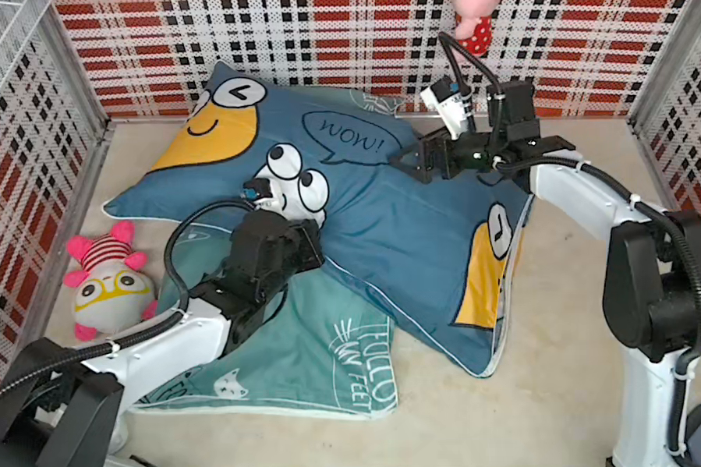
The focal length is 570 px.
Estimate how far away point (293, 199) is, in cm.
86.2
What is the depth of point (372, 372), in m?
0.833
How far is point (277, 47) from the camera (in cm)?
115.5
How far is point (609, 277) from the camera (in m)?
0.585
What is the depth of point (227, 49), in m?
1.156
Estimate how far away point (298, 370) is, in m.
0.867
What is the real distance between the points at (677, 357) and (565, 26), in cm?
72.7
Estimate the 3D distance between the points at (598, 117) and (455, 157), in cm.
57.7
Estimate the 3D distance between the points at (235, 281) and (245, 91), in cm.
40.2
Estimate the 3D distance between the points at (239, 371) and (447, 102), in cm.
51.7
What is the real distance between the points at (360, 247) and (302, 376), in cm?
21.4
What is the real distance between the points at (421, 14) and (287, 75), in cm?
31.1
